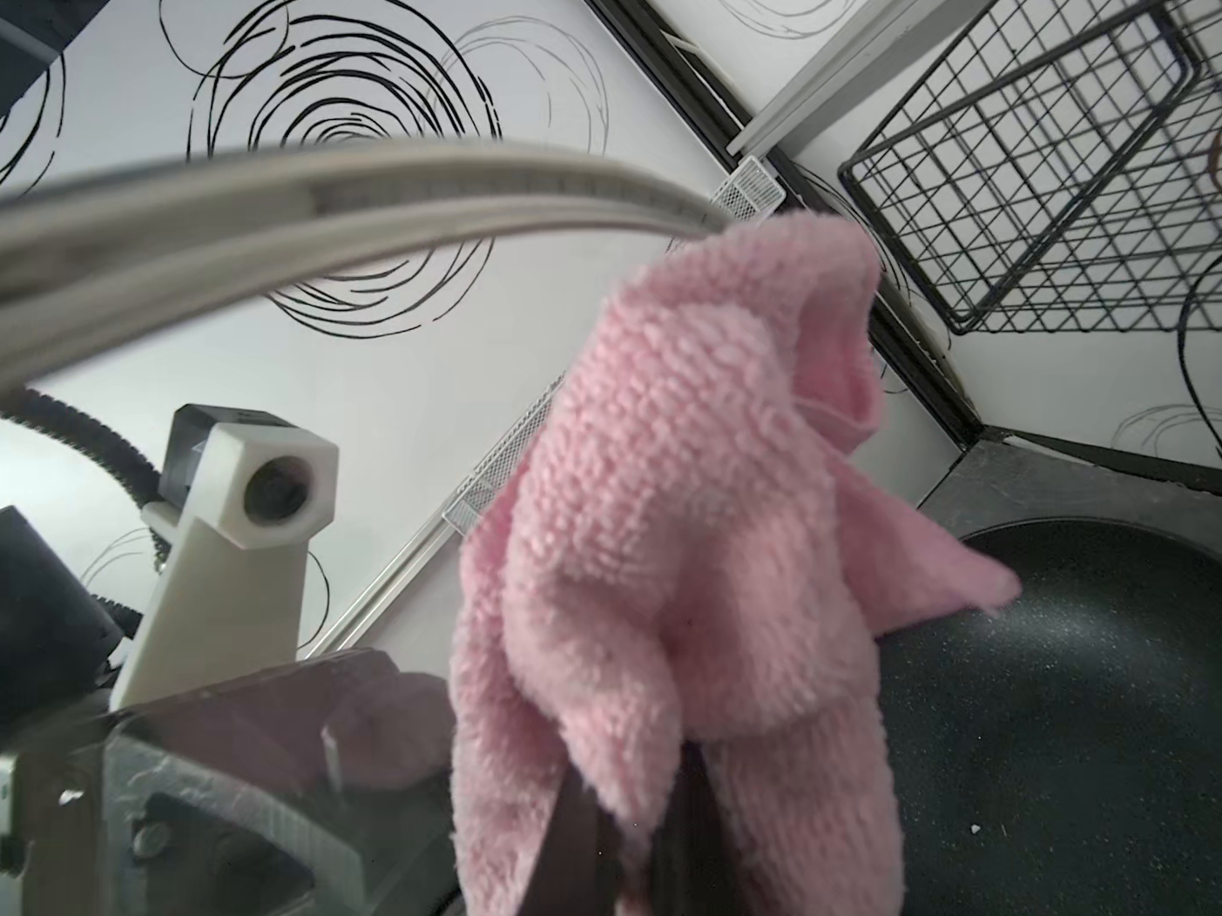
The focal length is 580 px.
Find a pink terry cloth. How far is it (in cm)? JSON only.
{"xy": [647, 522], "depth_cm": 6.7}
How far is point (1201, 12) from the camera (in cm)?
27.3
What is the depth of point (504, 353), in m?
0.65
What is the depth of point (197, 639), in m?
0.18
